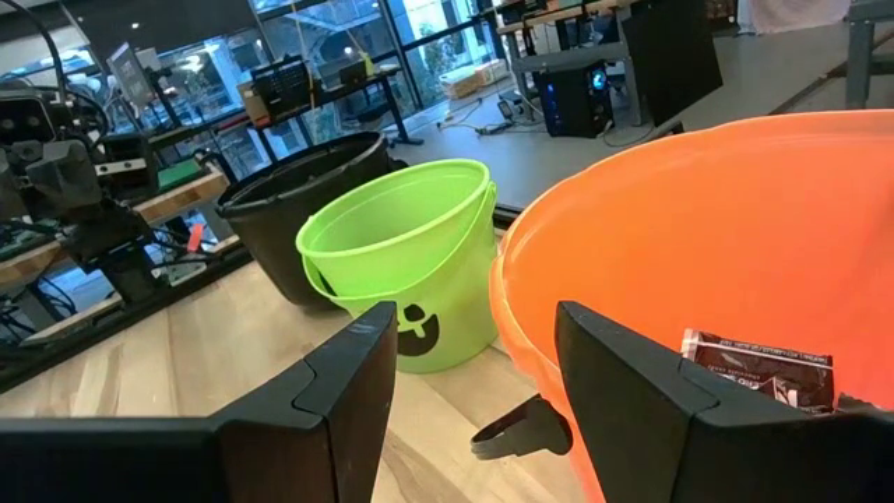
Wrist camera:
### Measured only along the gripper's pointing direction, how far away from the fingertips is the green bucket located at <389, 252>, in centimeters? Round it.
16 centimeters

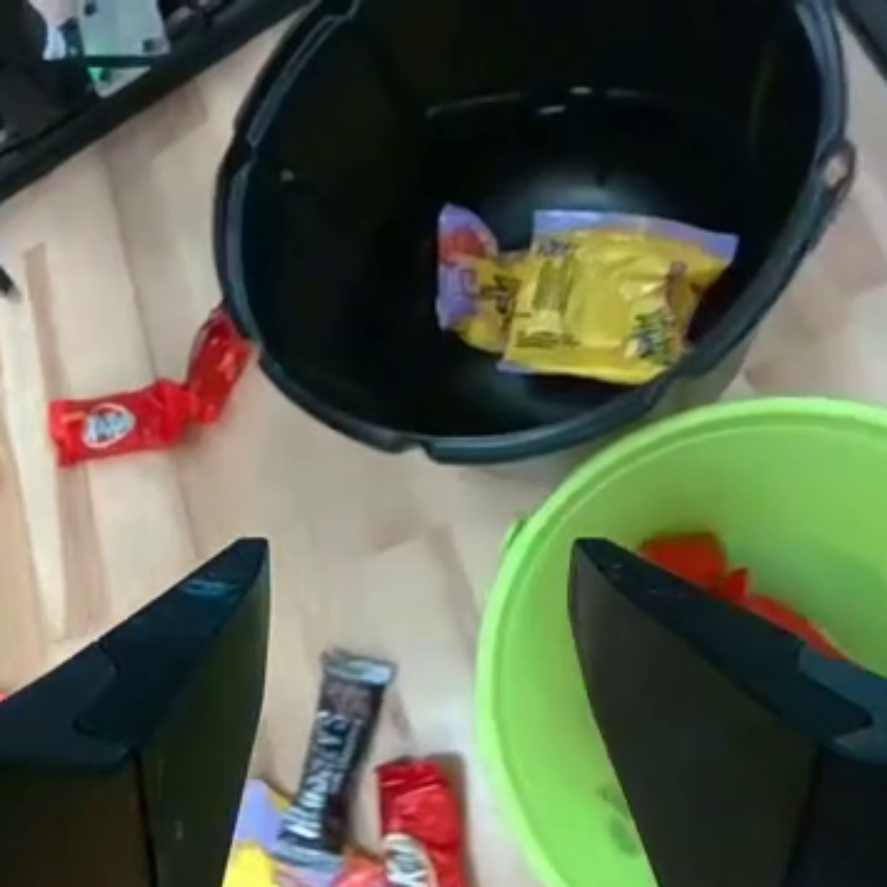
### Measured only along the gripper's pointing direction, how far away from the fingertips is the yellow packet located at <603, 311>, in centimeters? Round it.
21 centimeters

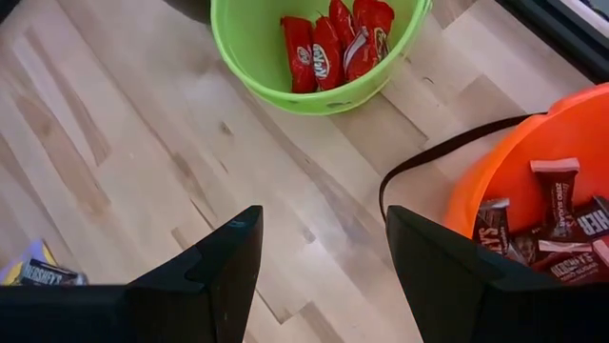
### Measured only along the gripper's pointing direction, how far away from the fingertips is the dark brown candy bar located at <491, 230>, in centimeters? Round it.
13 centimeters

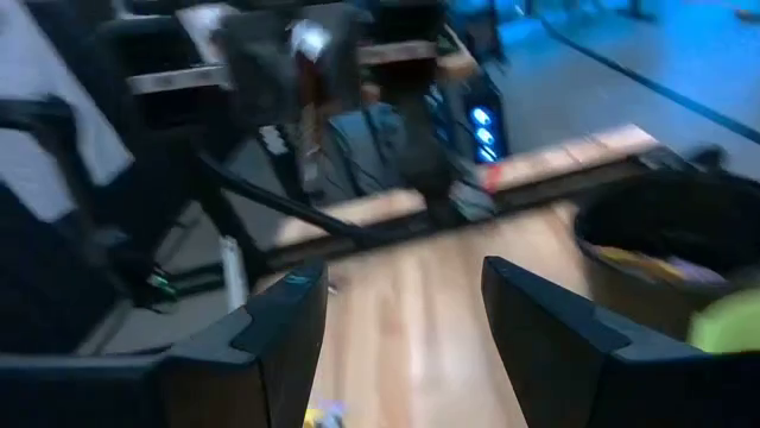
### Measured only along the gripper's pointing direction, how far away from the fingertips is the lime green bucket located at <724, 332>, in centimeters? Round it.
16 centimeters

